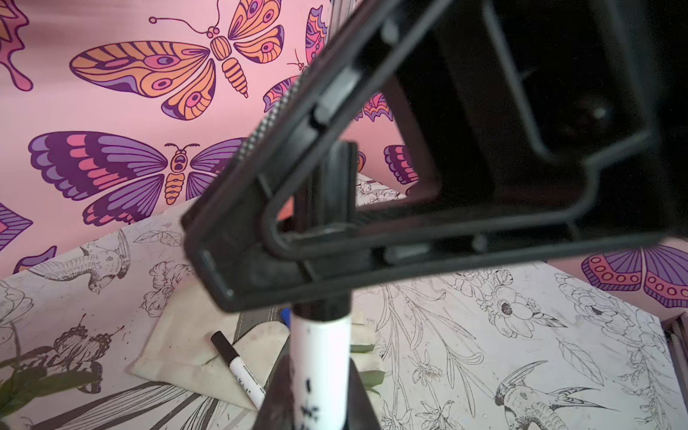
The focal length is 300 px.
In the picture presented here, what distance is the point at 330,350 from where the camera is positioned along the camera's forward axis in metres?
0.063

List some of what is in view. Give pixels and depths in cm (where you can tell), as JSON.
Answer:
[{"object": "white pen", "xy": [321, 376], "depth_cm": 6.3}, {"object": "black pen cap", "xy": [327, 201]}]

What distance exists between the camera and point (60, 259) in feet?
1.185

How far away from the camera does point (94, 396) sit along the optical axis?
0.263m

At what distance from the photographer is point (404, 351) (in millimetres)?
375

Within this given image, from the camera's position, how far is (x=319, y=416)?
0.064m

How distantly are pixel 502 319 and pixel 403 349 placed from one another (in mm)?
167

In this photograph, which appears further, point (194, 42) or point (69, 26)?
point (194, 42)

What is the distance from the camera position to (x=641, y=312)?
1.713 ft

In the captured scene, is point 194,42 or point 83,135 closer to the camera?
point 83,135

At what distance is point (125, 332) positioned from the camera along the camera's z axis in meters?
0.313

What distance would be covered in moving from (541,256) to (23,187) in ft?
1.620

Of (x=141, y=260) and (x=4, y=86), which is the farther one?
(x=141, y=260)

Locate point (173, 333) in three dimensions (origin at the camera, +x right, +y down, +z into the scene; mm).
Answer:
(-188, 121, 315)

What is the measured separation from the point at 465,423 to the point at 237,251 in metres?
0.367

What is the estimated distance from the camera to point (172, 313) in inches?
12.99

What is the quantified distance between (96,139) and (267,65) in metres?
0.313

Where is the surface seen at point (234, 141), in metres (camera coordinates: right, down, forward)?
(-0.215, -0.134, 0.559)
